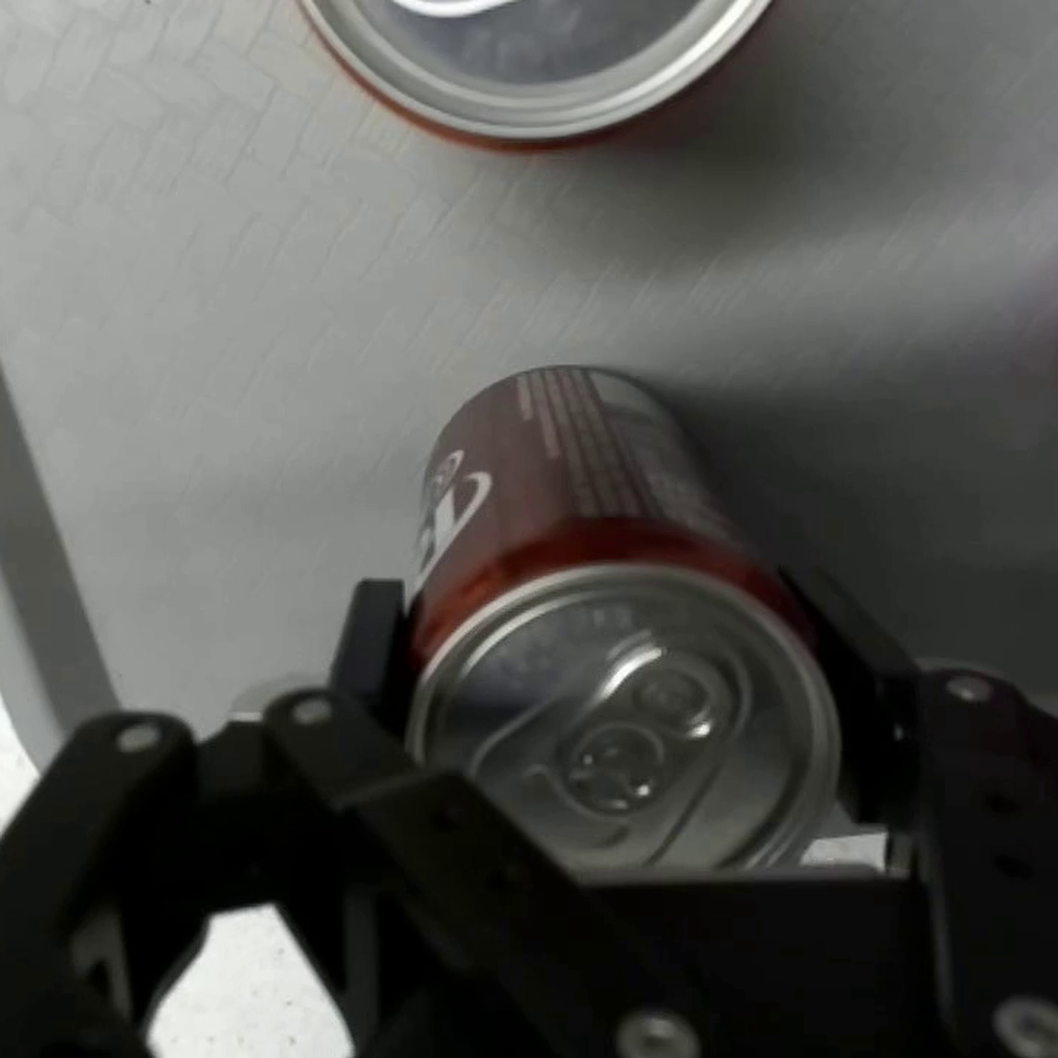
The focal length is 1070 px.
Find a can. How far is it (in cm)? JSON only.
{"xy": [625, 707], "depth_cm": 13.5}
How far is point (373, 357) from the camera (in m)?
0.23
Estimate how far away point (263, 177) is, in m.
0.22
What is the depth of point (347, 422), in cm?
23.2
